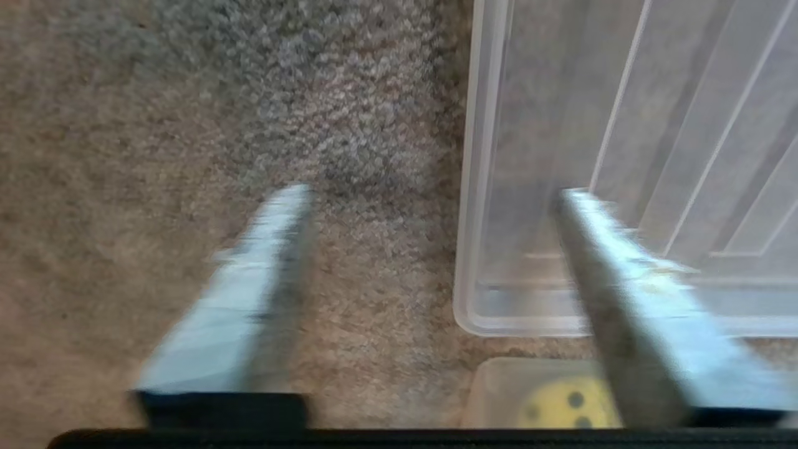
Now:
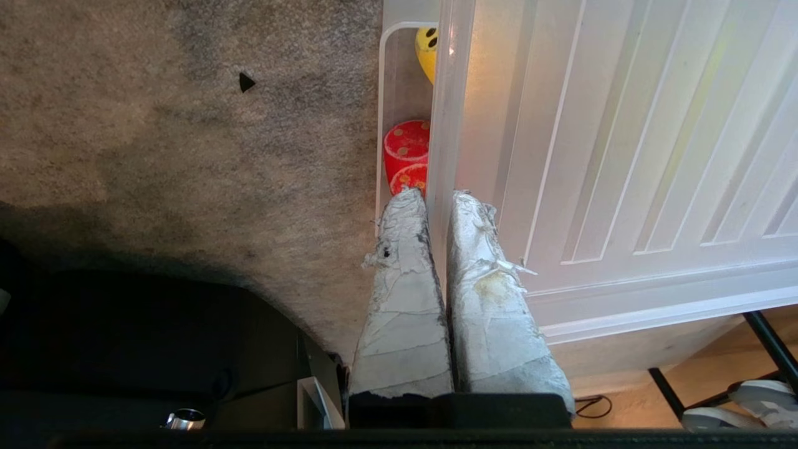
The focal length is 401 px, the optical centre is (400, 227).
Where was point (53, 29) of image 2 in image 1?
[84, 358]
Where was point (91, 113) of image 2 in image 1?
[109, 417]
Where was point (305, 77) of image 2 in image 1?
[365, 413]
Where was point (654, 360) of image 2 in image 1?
out of view
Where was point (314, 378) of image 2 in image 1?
out of view
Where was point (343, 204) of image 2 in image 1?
out of view
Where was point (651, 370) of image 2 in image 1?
out of view
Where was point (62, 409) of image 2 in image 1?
out of view
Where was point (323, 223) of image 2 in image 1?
out of view
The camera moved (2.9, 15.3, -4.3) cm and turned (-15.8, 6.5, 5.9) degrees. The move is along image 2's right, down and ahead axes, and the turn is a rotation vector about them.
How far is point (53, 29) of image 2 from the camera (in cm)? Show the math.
Same point in image 1: (84, 358)
Lens distortion: small
Corrected for the turn = (84, 358) rotated by (15.8, -6.5, -5.9) degrees = (37, 285)
Parallax in y = 285 − 29 = 256 px
Pixels from centre = 285 − 227 = 58 px
Depth = (focal length × move down − pixels from centre × move ahead) / parallax = (401 × 15.3 − 58 × (-4.3)) / 256 = (6135.3 − (-249.4)) / 256 = 6384.7 / 256 = 24.9 cm
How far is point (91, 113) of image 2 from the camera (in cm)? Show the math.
Same point in image 1: (109, 417)
Lens distortion: small
Corrected for the turn = (109, 417) rotated by (15.8, -6.5, -5.9) degrees = (83, 335)
Parallax in y = 335 − 113 = 222 px
Pixels from centre = 335 − 227 = 108 px
Depth = (focal length × move down − pixels from centre × move ahead) / parallax = (401 × 15.3 − 108 × (-4.3)) / 222 = (6135.3 − (-464.4)) / 222 = 6599.7 / 222 = 29.7 cm
